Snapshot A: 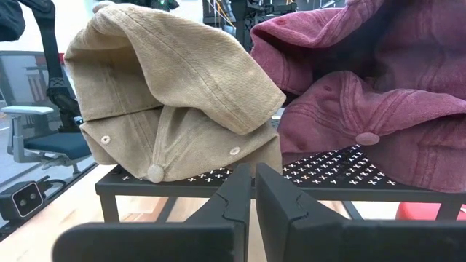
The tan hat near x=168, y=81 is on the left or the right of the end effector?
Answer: Left.
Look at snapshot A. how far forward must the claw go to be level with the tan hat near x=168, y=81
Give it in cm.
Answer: 8.8cm.
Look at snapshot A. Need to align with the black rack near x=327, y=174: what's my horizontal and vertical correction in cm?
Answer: 8.8cm to the right and 7.1cm down.
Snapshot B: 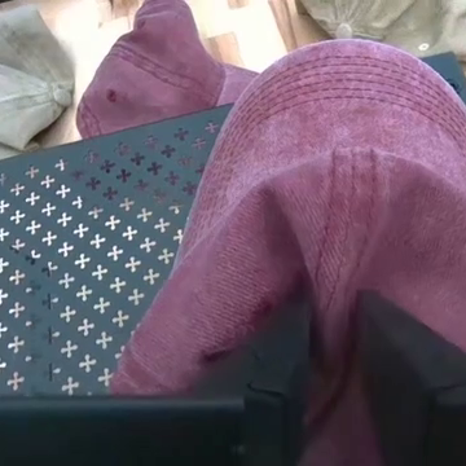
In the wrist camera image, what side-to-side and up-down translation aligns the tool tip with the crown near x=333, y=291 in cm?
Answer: 0.2cm to the left and 1.1cm up.
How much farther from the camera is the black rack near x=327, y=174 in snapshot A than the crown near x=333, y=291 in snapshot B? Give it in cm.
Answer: 14.8cm.
